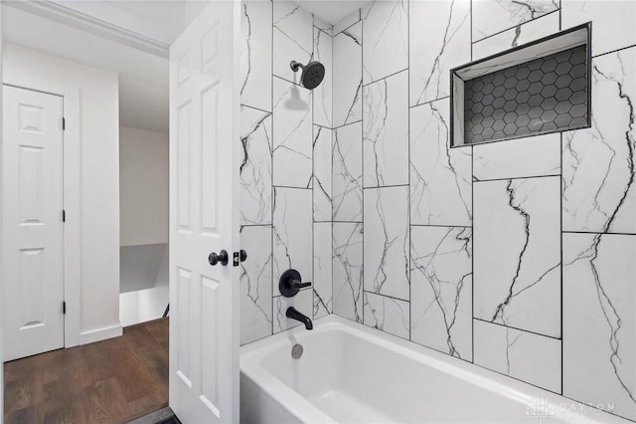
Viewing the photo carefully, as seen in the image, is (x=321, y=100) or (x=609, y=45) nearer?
(x=609, y=45)

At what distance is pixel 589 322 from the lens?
3.64 feet

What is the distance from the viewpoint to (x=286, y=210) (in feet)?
5.98

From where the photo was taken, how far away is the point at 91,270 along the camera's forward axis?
267 centimetres

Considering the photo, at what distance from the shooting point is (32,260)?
95.0 inches

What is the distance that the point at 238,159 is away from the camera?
1.21 m

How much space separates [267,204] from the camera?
1.74 m

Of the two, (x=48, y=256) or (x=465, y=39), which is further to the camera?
(x=48, y=256)

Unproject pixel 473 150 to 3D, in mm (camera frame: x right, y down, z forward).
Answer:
(699, -275, 1401)

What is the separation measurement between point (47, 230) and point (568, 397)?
11.1ft

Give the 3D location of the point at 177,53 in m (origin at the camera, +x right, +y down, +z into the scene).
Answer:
(-0.73, -0.82, 1.62)

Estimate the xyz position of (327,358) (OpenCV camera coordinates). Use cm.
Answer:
(6, 87, 185)

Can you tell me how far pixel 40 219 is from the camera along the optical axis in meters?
2.44

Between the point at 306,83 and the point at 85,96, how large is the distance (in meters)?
2.15

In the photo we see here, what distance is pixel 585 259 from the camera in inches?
44.1

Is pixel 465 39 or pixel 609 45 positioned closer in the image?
pixel 609 45

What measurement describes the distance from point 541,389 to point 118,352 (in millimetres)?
2782

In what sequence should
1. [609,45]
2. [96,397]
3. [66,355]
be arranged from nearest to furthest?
[609,45] < [96,397] < [66,355]

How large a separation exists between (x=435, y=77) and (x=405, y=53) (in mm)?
243

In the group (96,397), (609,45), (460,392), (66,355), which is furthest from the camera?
(66,355)

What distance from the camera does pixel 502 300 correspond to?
1.32m

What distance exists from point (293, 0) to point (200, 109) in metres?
0.95

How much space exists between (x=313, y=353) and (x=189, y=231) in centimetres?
99
